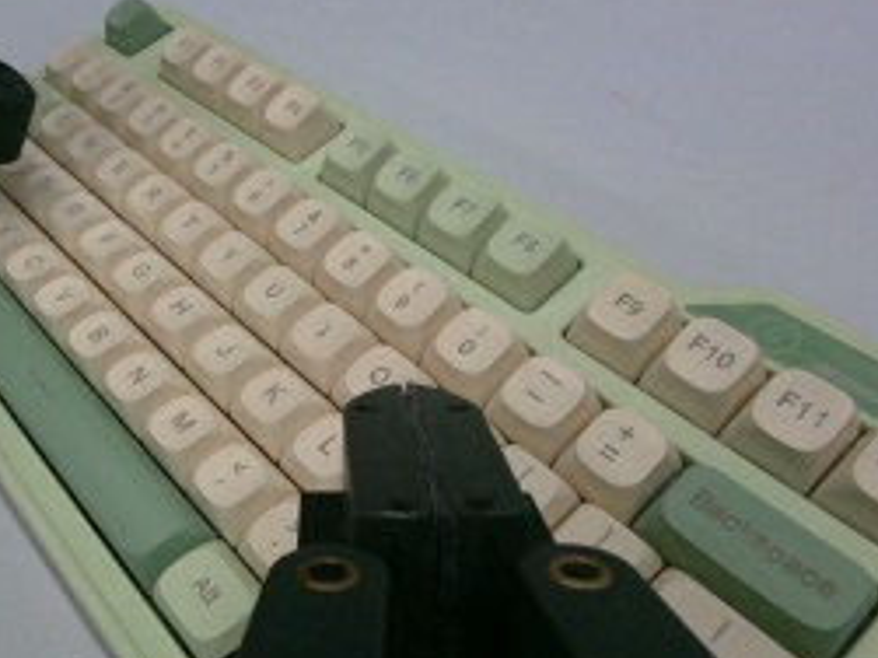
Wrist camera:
Can you estimate how wide the Backspace key actually is?
Answer: 17 mm
